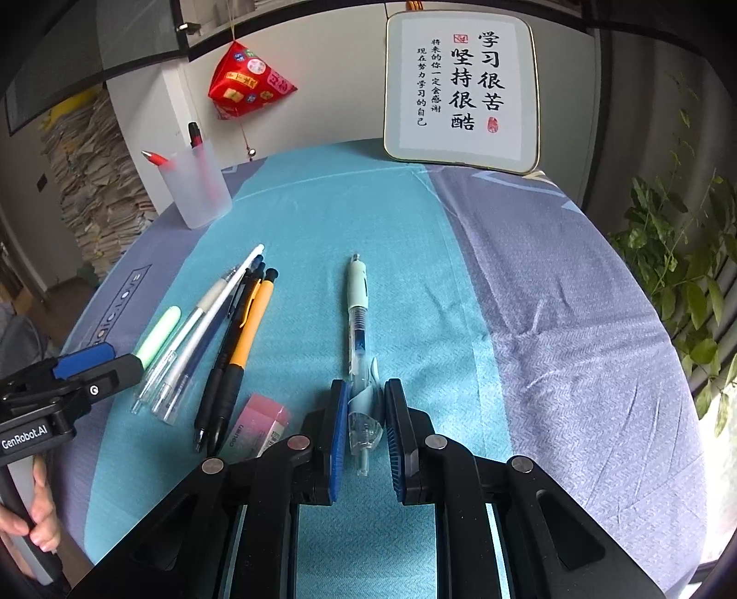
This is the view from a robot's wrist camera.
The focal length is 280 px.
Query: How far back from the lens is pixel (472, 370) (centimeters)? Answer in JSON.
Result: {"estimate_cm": 12.7}
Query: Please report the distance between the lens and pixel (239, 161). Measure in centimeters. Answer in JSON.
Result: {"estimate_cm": 63.5}
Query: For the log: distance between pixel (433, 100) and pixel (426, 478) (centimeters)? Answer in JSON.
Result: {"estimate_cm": 36.6}
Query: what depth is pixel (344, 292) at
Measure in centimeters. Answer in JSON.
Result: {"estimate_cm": 17.5}
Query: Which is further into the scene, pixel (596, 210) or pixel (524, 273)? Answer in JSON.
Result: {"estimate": "pixel (596, 210)"}
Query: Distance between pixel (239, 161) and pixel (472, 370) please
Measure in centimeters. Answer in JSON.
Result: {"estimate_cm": 77.9}
